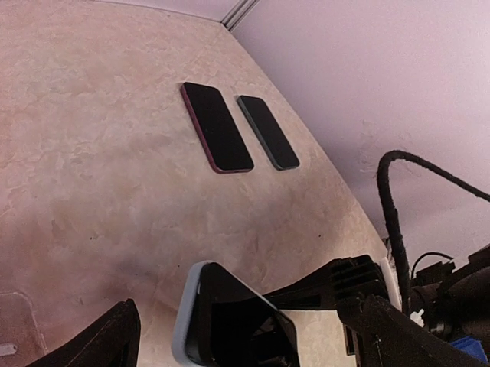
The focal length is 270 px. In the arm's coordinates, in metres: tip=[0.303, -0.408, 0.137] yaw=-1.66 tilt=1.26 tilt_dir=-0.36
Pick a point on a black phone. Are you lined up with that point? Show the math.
Black phone: pixel (272, 139)
Where the gripper would land if lowered vertically: (139, 338)
Error right in the picture ≈ 0.152 m
Error up in the picture ≈ 0.317 m
Picture right, in the arm's axes = (cos(yaw), sin(yaw)) = (cos(-1.66), sin(-1.66)) = (-0.089, -0.996)
Picture up, in the arm's axes = (-sin(yaw), cos(yaw)) = (0.996, -0.089)
Move = error right * picture right + error up * picture up = 0.152 * (-0.089, -0.996) + 0.317 * (0.996, -0.089) = (0.302, -0.180) m
New position = tip + move = (0.303, -0.408) + (0.302, -0.180) = (0.605, -0.588) m
Length of the move = sqrt(0.302^2 + (-0.180)^2) = 0.352 m
Lined up (within 0.02 m)? 0.352 >= 0.02, so no
